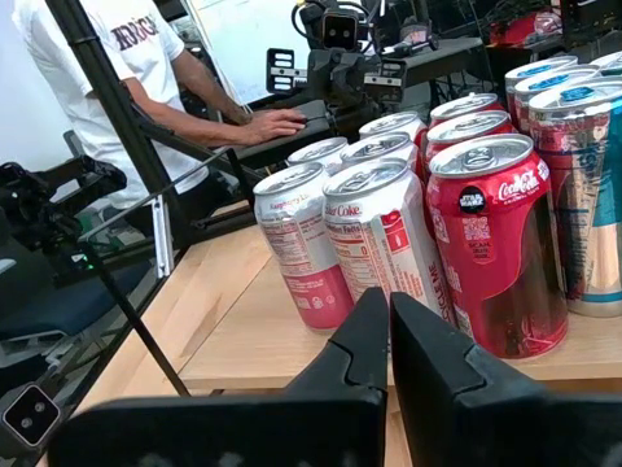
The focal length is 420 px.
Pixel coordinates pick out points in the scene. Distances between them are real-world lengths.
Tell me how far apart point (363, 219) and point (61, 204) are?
772 mm

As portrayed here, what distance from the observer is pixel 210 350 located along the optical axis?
0.38 metres

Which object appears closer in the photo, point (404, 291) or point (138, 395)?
point (404, 291)

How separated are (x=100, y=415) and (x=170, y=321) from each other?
55.8cm

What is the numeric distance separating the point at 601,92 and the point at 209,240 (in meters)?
0.69

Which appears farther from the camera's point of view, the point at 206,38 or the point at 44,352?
the point at 206,38

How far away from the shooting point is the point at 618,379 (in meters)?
0.22

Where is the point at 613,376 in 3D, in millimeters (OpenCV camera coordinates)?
(170, 81, 217)

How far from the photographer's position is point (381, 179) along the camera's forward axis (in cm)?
23.8

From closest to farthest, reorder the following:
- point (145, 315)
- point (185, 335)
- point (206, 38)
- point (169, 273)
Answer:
point (185, 335), point (145, 315), point (169, 273), point (206, 38)

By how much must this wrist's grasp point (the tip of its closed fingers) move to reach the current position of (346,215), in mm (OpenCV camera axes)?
(-2, -29, 131)

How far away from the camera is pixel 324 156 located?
34.0cm

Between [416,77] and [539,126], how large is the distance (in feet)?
3.09

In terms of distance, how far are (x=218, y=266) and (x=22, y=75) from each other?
287.8 centimetres

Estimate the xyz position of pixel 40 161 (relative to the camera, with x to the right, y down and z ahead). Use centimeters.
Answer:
(-175.2, -47.2, 294.2)

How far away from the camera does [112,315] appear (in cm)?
161.2

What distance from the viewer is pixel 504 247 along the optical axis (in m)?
0.20

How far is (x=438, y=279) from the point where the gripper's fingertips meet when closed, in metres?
0.15

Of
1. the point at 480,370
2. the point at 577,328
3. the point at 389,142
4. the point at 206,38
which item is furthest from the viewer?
the point at 206,38

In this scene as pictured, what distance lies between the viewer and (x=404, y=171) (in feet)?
0.78

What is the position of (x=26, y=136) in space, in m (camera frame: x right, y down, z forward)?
(-1.805, -0.619, 2.887)

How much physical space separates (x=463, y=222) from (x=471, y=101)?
6.59 inches

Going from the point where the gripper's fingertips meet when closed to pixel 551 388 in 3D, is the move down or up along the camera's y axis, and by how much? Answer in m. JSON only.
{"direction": "down", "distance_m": 0.077}

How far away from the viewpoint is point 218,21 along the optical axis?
322.6 centimetres

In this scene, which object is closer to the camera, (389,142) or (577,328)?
(577,328)

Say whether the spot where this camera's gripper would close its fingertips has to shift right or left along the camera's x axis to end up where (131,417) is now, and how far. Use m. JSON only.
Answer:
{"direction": "left", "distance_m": 0.037}

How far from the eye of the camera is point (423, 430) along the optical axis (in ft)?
0.24
